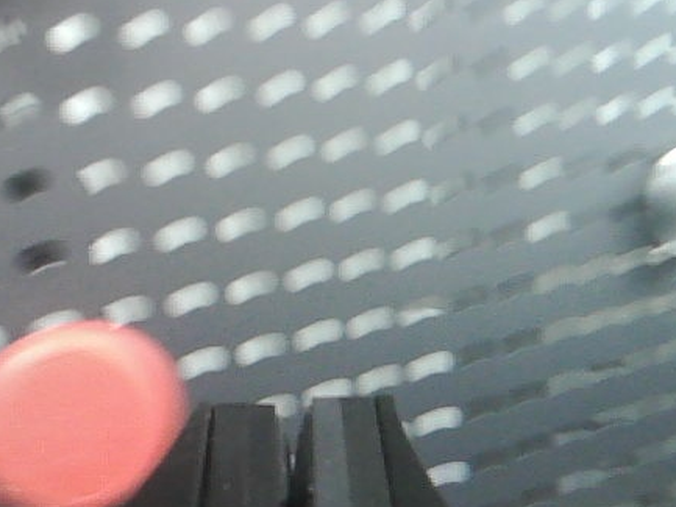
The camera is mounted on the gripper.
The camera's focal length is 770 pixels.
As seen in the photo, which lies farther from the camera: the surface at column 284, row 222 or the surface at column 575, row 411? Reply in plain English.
Probably the surface at column 575, row 411.

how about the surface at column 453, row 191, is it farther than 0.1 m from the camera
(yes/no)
Yes.

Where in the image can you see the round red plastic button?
column 67, row 417

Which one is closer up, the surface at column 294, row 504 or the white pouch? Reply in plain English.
I can't spot any white pouch.

